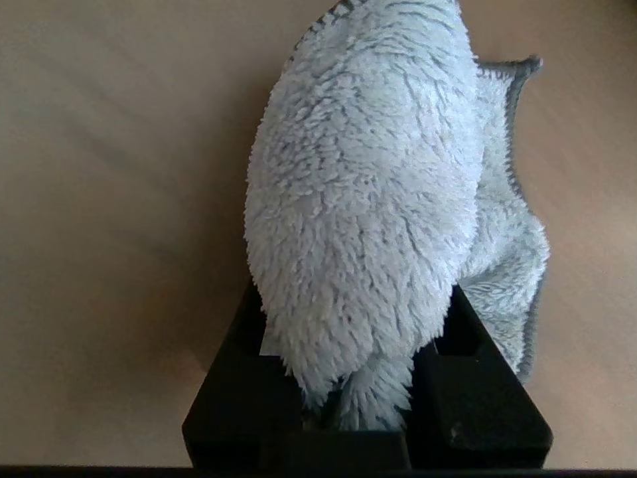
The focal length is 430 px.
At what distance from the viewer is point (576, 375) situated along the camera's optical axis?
0.17 m

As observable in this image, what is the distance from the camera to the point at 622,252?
0.18 meters

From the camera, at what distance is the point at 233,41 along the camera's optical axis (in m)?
0.13

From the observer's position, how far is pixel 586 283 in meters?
0.18

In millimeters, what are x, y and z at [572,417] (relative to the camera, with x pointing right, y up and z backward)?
(98, -69, -169)

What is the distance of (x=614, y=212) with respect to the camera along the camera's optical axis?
18.7cm

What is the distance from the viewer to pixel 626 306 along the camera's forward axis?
16.4 cm

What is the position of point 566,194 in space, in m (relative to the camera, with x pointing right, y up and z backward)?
(0.104, 0.019, -0.186)

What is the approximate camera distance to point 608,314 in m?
0.17

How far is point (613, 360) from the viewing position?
0.17 metres

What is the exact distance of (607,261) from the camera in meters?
0.18
